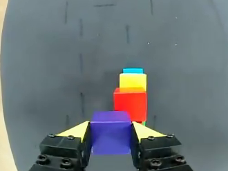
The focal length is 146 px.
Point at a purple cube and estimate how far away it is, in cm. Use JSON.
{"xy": [110, 133], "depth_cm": 10.3}
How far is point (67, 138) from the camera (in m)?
0.079
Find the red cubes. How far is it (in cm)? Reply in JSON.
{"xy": [130, 103], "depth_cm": 13.1}
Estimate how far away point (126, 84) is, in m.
0.160
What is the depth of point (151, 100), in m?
0.243
